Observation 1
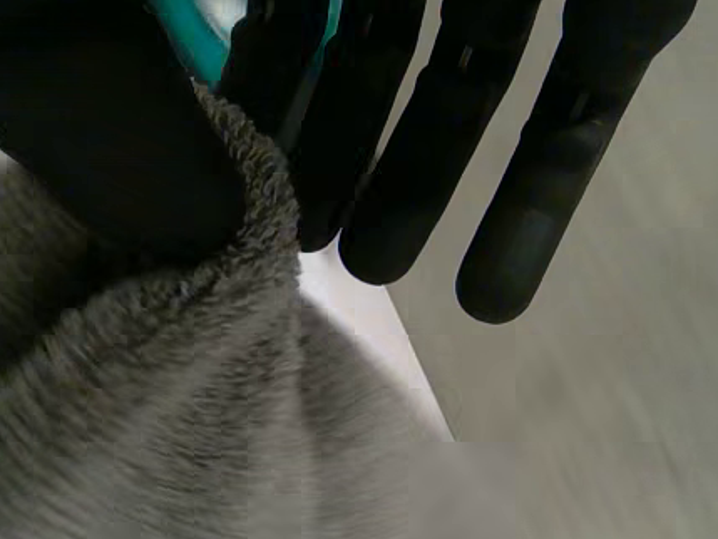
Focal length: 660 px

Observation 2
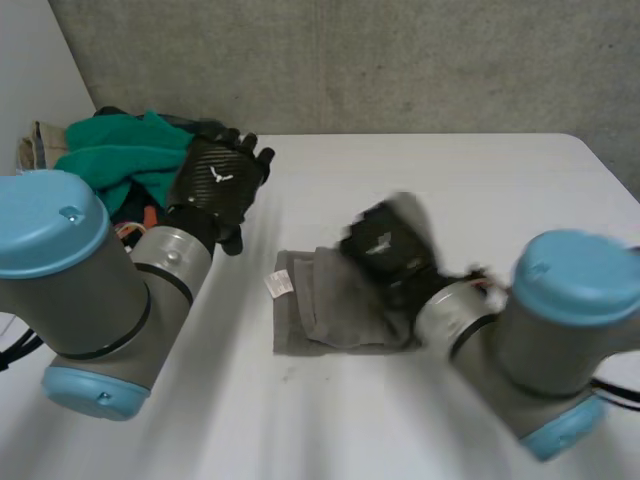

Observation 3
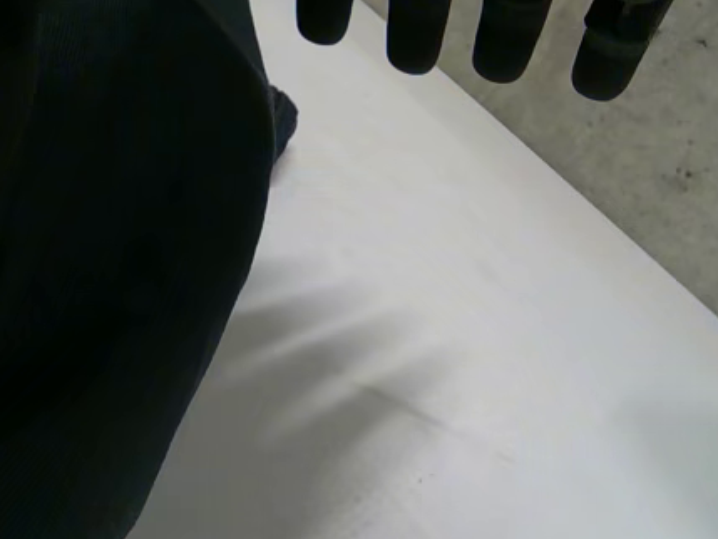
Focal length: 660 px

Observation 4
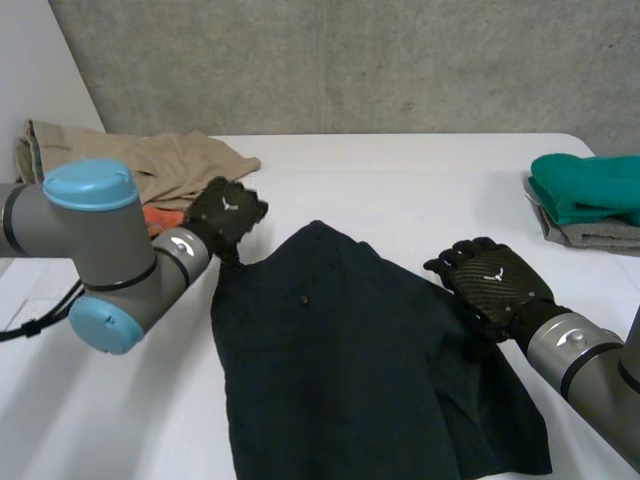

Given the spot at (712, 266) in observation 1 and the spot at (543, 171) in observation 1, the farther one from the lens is the spot at (712, 266) in observation 1.
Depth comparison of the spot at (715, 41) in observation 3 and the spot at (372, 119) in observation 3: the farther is the spot at (715, 41) in observation 3.
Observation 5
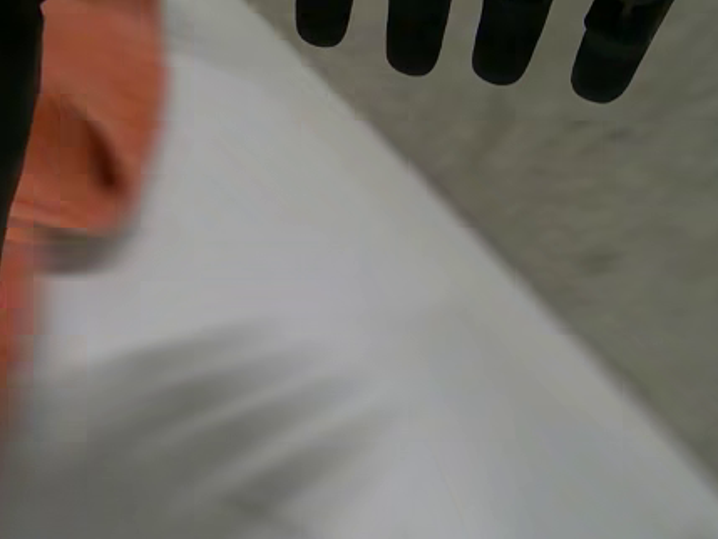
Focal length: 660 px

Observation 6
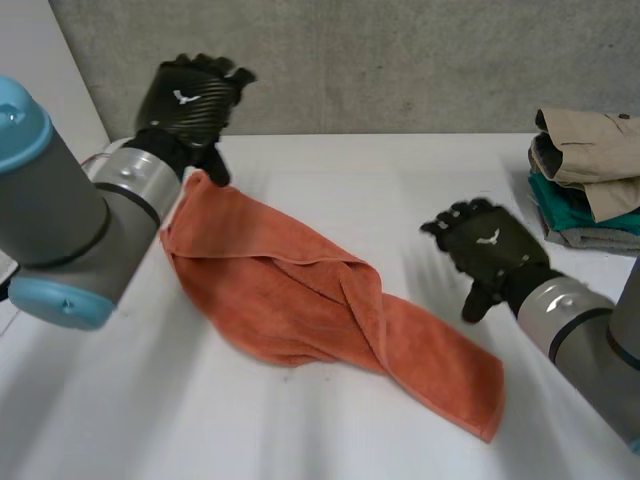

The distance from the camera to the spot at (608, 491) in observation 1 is 60.6 cm.
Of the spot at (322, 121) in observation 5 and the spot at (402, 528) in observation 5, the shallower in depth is the spot at (402, 528) in observation 5.
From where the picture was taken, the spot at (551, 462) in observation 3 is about 29.1 cm away.
